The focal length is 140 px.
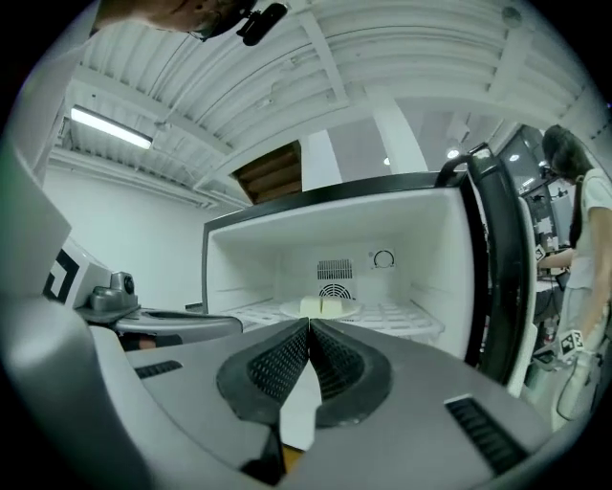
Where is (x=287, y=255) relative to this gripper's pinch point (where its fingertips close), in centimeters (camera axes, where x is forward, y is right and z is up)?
(29.8, -5.1, 3.7)

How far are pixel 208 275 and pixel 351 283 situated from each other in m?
0.308

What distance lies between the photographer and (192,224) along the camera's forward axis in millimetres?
3468

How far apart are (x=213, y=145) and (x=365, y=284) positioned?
3130 millimetres

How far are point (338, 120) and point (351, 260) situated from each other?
2.295 m

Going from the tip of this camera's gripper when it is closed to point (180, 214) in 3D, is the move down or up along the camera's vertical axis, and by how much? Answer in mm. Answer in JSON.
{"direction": "up", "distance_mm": 998}

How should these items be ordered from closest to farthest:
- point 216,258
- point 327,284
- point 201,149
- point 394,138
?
point 216,258
point 327,284
point 394,138
point 201,149

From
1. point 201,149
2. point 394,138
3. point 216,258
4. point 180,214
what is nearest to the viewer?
point 216,258

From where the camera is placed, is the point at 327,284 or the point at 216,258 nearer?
the point at 216,258

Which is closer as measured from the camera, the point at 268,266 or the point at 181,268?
the point at 268,266

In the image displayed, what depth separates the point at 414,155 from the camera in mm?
1014

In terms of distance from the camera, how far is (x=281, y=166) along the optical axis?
2691 millimetres

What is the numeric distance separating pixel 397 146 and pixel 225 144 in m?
2.853

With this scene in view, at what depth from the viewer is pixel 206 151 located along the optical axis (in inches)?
86.55

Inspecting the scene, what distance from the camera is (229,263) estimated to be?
282 mm

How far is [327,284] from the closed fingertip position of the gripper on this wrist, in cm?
26.1

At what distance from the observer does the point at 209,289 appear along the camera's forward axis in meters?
0.236

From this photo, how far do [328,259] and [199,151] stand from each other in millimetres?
3453

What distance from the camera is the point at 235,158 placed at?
2263 millimetres

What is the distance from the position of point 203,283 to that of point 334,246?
0.977ft

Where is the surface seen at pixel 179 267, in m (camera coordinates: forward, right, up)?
(3.091, -3.427, -0.483)

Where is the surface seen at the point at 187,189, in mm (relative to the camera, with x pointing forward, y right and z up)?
(2896, -3044, 1511)

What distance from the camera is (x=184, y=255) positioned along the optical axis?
10.596 ft

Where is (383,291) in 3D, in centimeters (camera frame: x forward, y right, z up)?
(30.2, 17.4, -9.6)

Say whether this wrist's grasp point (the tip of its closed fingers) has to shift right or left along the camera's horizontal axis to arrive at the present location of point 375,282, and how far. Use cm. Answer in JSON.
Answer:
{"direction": "right", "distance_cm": 16.4}

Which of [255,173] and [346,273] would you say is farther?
[255,173]

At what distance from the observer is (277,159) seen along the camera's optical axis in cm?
249.2
